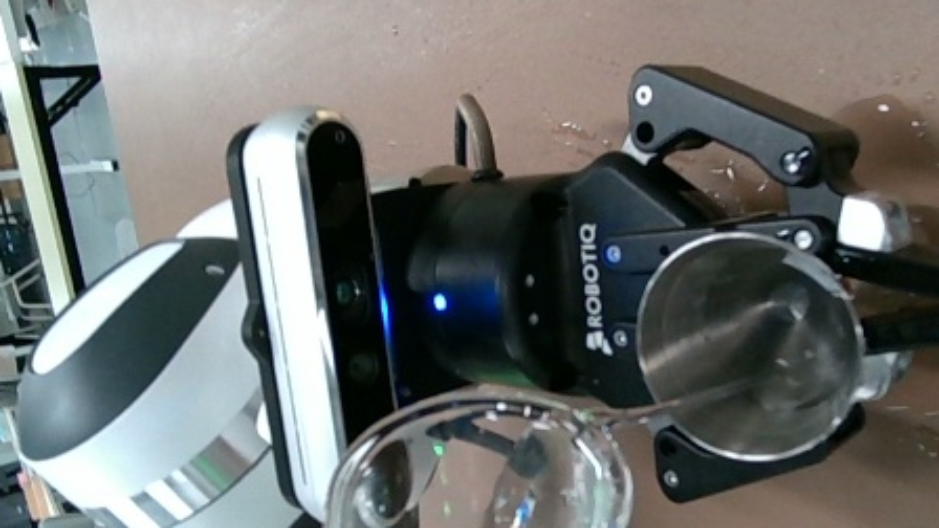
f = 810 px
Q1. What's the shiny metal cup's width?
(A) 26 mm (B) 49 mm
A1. (B) 49 mm

